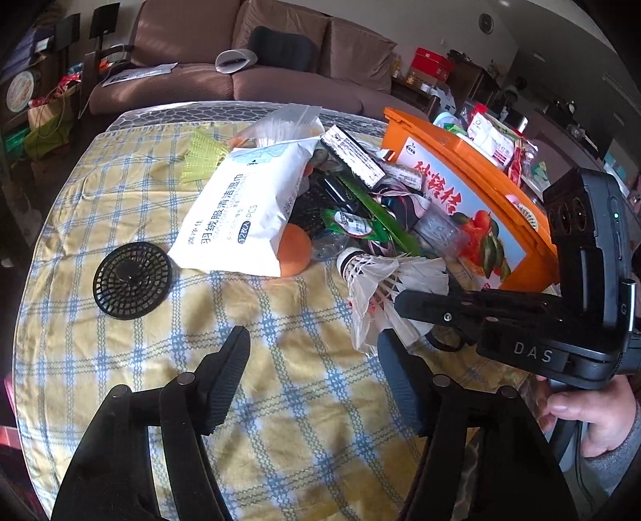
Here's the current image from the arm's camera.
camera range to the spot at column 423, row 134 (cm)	25.6
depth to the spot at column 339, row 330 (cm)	16.6
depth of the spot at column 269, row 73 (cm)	81.7
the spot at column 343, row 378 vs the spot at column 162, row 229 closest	spot at column 343, row 378
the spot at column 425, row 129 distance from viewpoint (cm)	35.0
